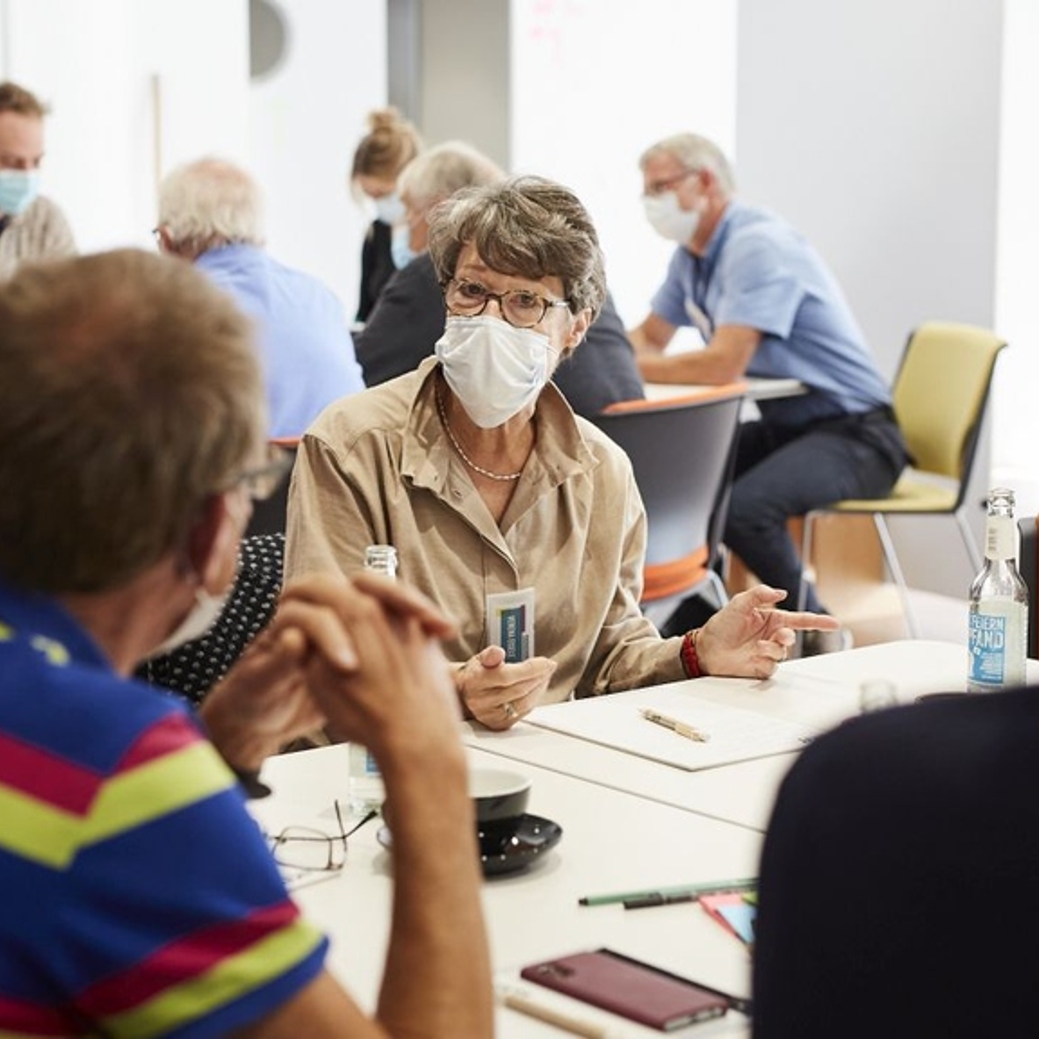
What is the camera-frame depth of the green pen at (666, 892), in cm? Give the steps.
Edge pixels: (578, 906), (755, 885)
Physical size across the line of sight ≈ 15.9 cm
Apparent size = sqrt((755 - 578)^2 + (906 - 885)^2) = 178 px
Focal length ≈ 1900 px
Depth = focal length * physical size / apparent size = 1900 * 15.9 / 178 = 169.7 cm
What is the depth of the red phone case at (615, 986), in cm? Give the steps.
Edge pixels: (520, 972), (734, 1005)
Physical size across the line of sight ≈ 16.7 cm
Apparent size = sqrt((734 - 520)^2 + (1005 - 972)^2) = 217 px
Depth = focal length * physical size / apparent size = 1900 * 16.7 / 217 = 146.2 cm
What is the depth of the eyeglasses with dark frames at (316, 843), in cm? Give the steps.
Edge pixels: (277, 865), (379, 817)
Physical size across the line of sight ≈ 10.8 cm
Apparent size = sqrt((379 - 277)^2 + (865 - 817)^2) = 113 px
Depth = focal length * physical size / apparent size = 1900 * 10.8 / 113 = 181.6 cm
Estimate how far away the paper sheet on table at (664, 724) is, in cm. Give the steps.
Edge pixels: (525, 720), (804, 737)
Physical size across the line of sight ≈ 33.7 cm
Apparent size = sqrt((804 - 525)^2 + (737 - 720)^2) = 280 px
Depth = focal length * physical size / apparent size = 1900 * 33.7 / 280 = 228.7 cm
